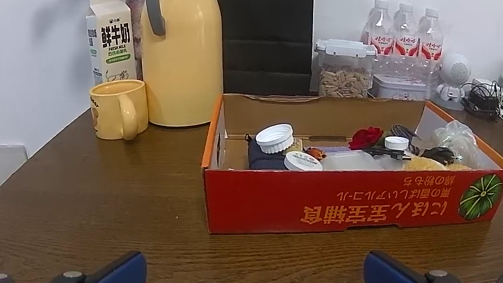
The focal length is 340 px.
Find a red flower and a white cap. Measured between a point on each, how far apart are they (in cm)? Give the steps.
Red flower: at (363, 138), depth: about 39.5 cm
White cap: at (274, 138), depth: about 35.7 cm
Offset across the image: about 10.9 cm
Depth offset = 39.5 - 35.7 = 3.8 cm
Total distance = sqrt(offset across the image^2 + depth offset^2) = sqrt(10.9^2 + 3.8^2) = 11.5 cm
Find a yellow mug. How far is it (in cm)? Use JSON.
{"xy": [119, 110], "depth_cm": 48.5}
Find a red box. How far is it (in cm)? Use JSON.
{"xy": [246, 201], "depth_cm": 29.8}
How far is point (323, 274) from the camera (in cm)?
27.4
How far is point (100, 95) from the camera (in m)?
0.48
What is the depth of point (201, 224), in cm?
33.3
